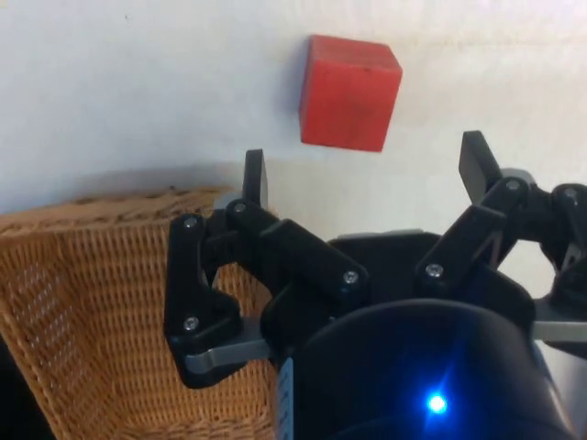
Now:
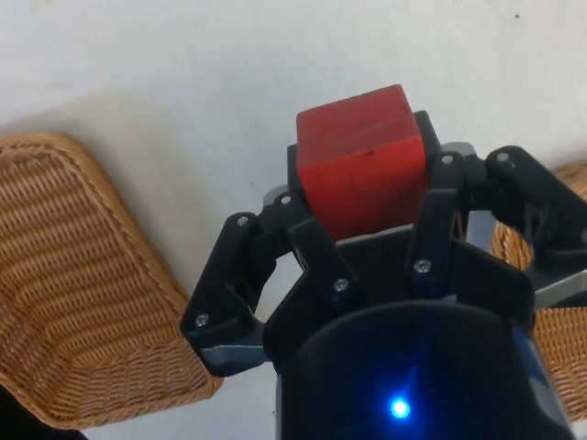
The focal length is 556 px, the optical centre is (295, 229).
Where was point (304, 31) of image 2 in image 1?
[521, 151]
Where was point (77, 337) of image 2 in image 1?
[144, 396]
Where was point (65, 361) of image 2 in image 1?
[119, 418]
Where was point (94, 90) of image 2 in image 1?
[285, 158]
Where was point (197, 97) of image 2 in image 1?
[386, 188]
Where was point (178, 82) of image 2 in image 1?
[374, 170]
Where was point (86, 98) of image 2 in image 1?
[273, 164]
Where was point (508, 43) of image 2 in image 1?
out of view
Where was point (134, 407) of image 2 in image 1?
out of view
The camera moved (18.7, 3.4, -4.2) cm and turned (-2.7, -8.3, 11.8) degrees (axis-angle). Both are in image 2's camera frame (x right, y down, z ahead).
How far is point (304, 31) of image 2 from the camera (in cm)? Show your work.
In image 1: (521, 151)
Lens distortion: small
Corrected for the turn = (521, 151) rotated by (2.7, 8.3, -11.8) degrees = (598, 60)
Parallax in x = 598 − 304 = 294 px
Pixels from centre = 598 − 295 = 303 px
Depth = (focal length × move right − pixels from centre × move ahead) ÷ parallax = (556 × 18.7 − 303 × (-4.2)) ÷ 294 = (10397.2 − (-1272.6)) ÷ 294 = 11669.8 ÷ 294 = 39.7 cm
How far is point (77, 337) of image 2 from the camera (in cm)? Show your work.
In image 1: (144, 396)
Lens distortion: small
Corrected for the turn = (144, 396) rotated by (2.7, 8.3, -11.8) degrees = (262, 383)
Parallax in x = 262 − 77 = 185 px
Pixels from centre = 262 − 295 = -33 px
Depth = (focal length × move right − pixels from centre × move ahead) ÷ parallax = (556 × 18.7 − (-33) × (-4.2)) ÷ 185 = (10397.2 − 138.6) ÷ 185 = 10258.6 ÷ 185 = 55.5 cm
